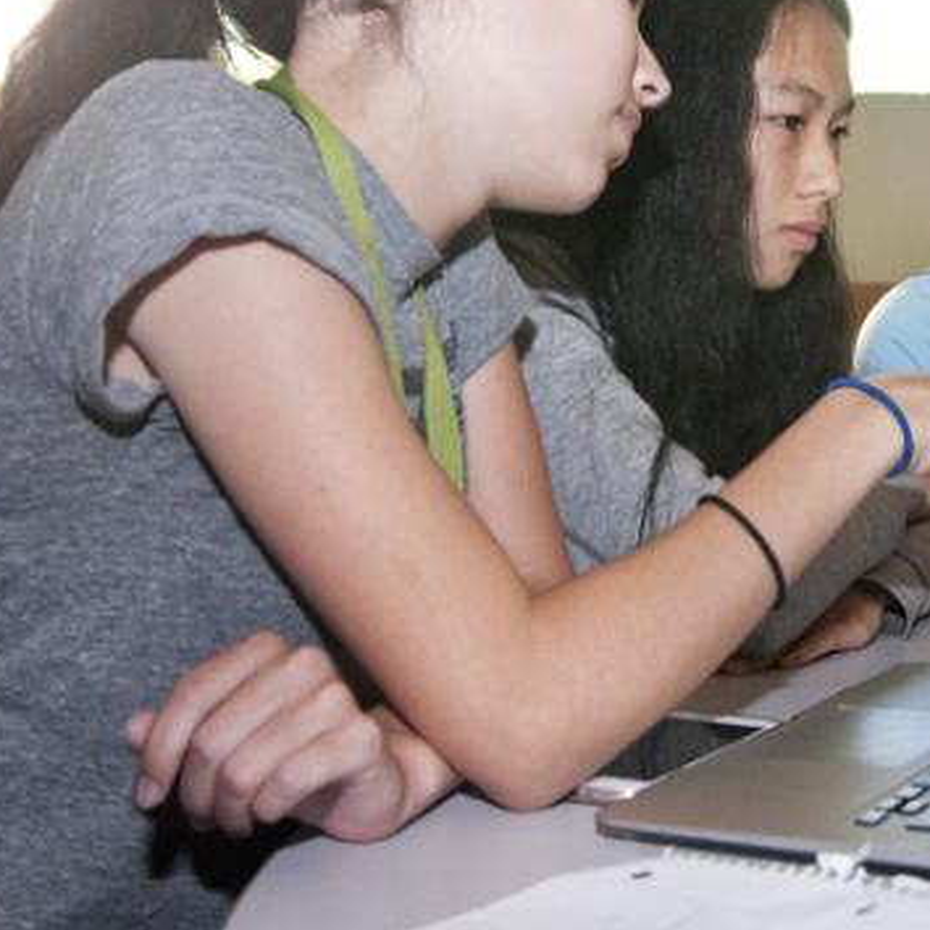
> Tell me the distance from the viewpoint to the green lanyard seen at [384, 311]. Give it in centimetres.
Its depth is about 108.6 centimetres.
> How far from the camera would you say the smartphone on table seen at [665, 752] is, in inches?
That's 44.4 inches.
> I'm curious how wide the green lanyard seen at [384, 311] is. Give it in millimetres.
20 millimetres wide.
